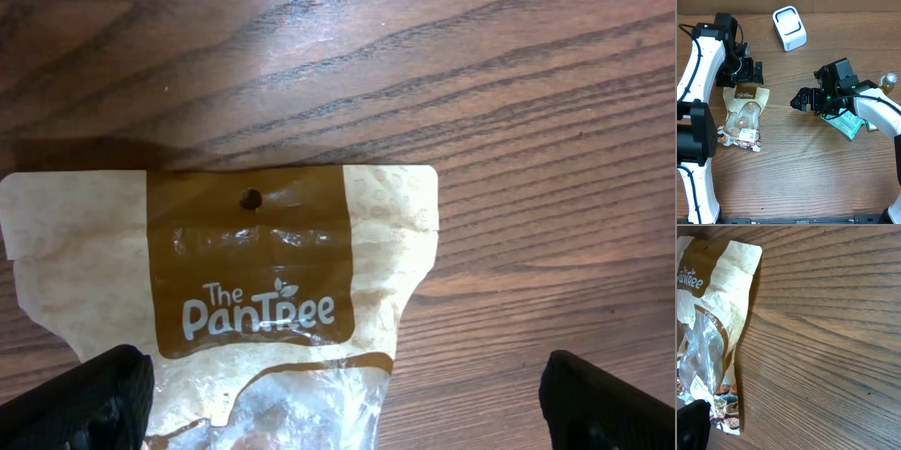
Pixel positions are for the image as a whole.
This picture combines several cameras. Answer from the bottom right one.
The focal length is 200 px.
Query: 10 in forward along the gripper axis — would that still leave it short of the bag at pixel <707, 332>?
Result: no
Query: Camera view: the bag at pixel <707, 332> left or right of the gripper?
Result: left
